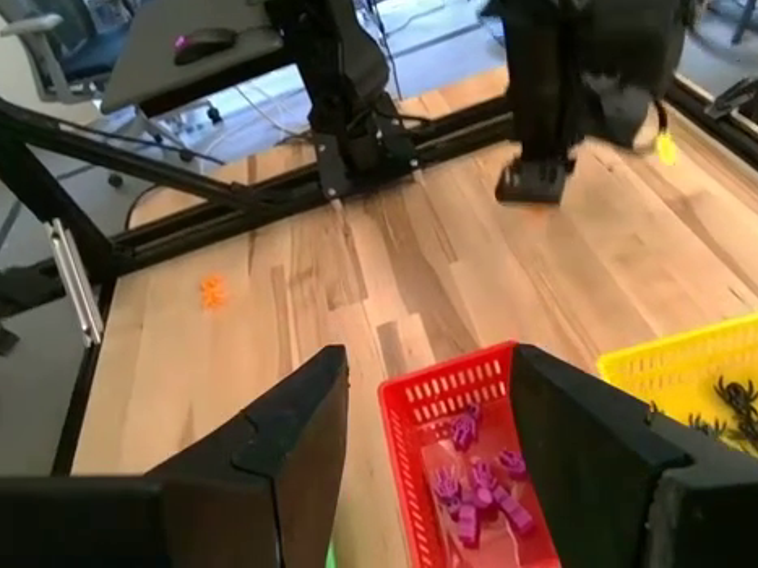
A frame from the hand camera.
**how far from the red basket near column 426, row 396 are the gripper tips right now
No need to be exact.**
Around 0.31 m to the red basket near column 426, row 396.

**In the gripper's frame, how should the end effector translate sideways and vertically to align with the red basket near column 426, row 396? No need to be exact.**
It's 0.02 m to the right and 0.18 m down in the gripper's frame.

